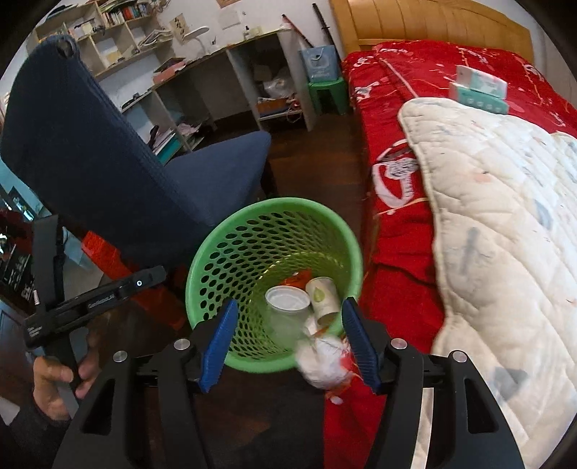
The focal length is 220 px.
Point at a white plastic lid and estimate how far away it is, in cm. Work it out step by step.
Pixel: (285, 298)
Edges: (265, 299), (309, 299)
Size in pixels = 309 − 265 = 44 px
Real size ≈ 9.2 cm
Distance from the camera = focal length × real size ÷ size in pixels = 220 × 9.2 ÷ 44 = 46.0 cm
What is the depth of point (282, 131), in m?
1.50
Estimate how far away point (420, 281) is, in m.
0.21
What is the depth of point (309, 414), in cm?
51.9
